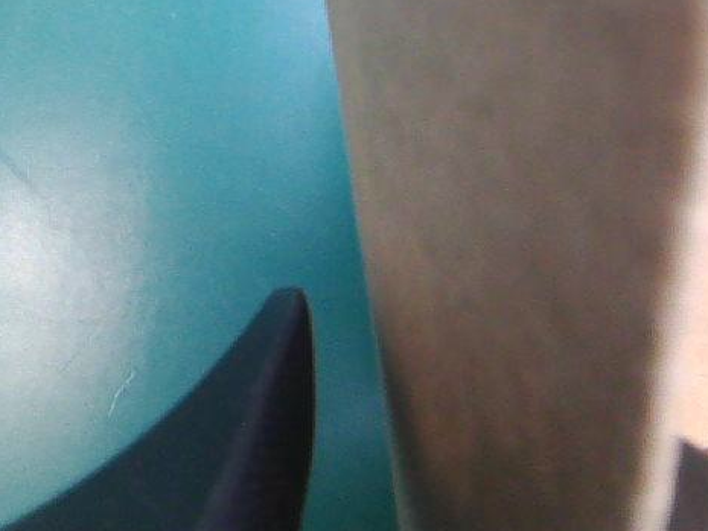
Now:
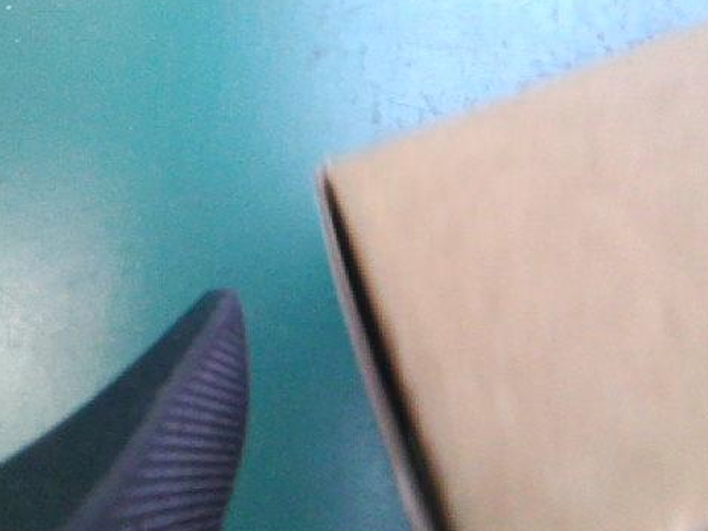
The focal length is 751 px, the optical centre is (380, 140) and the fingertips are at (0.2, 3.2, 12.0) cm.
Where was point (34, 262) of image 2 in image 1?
[72, 146]
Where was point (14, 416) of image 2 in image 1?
[54, 295]
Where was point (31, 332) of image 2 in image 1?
[70, 215]
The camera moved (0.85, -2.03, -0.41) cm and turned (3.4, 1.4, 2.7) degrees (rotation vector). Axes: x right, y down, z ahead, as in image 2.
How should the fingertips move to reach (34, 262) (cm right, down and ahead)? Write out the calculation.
In image 1: (72, 146)
Lens distortion: small
With the camera's turn undone = (72, 146) rotated by (-3.4, -1.4, -2.7) degrees = (51, 206)
Shift in y = 206 - 262 = -56 px
Pixels from centre = 206 - 140 = 66 px
Depth = (focal length × move down - pixels from centre × move ahead) / shift = (751 × (-2.03) - 66 × (-0.41)) / (-56) = (-1524.53 - (-27.06)) / (-56) = -1497.47 / (-56) = 26.7 cm
Right of the camera ≈ -12.1 cm
Down from the camera ≈ 4.3 cm
From the fingertips = (right, down, depth) - fingertips = (-12.1, 4.3, 26.7) - (0.2, 3.2, 12.0) = (-12.3, 1.1, 14.7) cm
If I closed now, would that point be between the fingertips? no
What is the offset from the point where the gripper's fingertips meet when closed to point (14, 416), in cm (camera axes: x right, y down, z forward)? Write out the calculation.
In image 1: (54, 295)
Lens distortion: small
With the camera's turn undone = (54, 295) rotated by (-3.4, -1.4, -2.7) degrees = (36, 360)
Shift in y = 360 - 416 = -56 px
Pixels from centre = 360 - 140 = 220 px
Depth = (focal length × move down - pixels from centre × move ahead) / shift = (751 × (-2.03) - 220 × (-0.41)) / (-56) = (-1524.53 - (-90.2)) / (-56) = -1434.33 / (-56) = 25.6 cm
Right of the camera = (x - centre x) × depth / focal length = (14 - 380) × 25.6 / 751 = -12.5 cm
Down from the camera = (y - centre y) × depth / focal length = (416 - 140) × 25.6 / 751 = 9.4 cm
From the fingertips = (right, down, depth) - fingertips = (-12.5, 9.4, 25.6) - (0.2, 3.2, 12.0) = (-12.7, 6.2, 13.6) cm
If I closed now, would that point be between the fingertips? no
